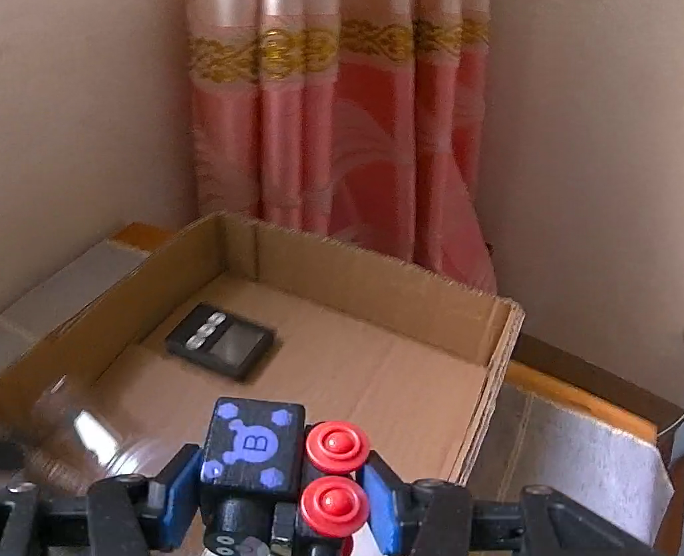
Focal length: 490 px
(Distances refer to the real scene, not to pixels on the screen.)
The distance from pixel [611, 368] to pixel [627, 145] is fifty-three centimetres.
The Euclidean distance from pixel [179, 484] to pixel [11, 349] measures thirty-four centimetres.
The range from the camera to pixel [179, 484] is ten centimetres.
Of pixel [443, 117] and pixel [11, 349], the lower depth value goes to pixel [11, 349].
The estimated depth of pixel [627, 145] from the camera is eighty-two centimetres.
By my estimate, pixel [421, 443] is thirty centimetres from the camera.
